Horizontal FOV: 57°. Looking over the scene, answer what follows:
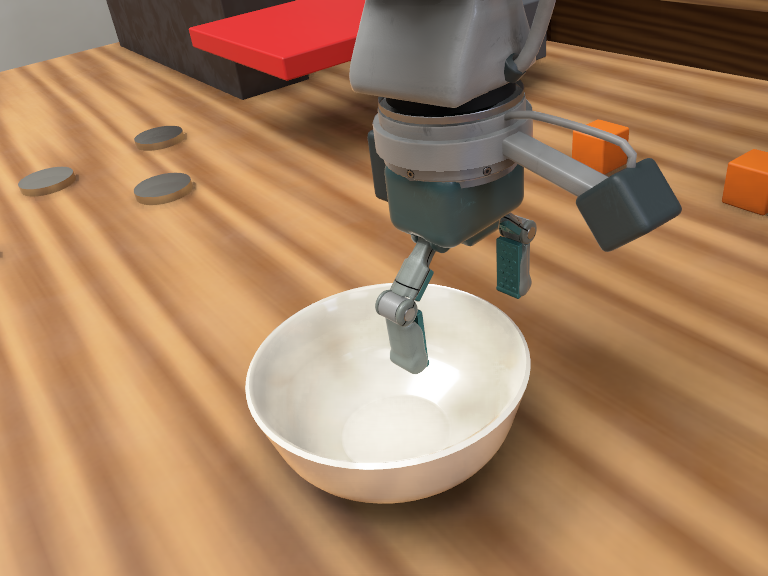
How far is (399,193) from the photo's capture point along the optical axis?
1.026 feet

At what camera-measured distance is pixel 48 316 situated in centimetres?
50.9

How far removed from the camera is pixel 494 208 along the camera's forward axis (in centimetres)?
31.7

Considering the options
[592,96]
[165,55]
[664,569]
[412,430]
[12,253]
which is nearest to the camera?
[664,569]

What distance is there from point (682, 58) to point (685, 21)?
0.430 ft

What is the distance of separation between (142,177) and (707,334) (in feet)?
1.790

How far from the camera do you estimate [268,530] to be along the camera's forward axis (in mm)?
329

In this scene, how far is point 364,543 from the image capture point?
0.317 m

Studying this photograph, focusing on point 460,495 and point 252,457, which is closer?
point 460,495

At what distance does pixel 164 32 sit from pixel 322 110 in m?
0.356

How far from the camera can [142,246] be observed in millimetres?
584

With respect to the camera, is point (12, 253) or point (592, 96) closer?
point (12, 253)

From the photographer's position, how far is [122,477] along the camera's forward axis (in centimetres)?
36.8

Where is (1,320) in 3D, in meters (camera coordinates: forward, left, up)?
(0.512, 0.279, -0.024)

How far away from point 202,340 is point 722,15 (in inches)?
99.29

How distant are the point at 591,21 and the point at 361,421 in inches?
112.56

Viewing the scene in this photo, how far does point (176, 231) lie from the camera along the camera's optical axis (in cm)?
60.1

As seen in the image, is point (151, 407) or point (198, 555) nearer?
point (198, 555)

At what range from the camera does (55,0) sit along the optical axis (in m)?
2.420

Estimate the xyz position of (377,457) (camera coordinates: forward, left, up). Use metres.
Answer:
(0.350, 0.003, -0.085)

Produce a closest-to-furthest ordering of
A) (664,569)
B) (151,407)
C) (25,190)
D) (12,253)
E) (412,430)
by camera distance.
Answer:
(664,569) < (412,430) < (151,407) < (12,253) < (25,190)

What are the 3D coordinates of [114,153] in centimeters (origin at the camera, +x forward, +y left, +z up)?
(77.8, 29.9, 14.9)

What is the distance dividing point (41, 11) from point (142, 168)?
2084 mm
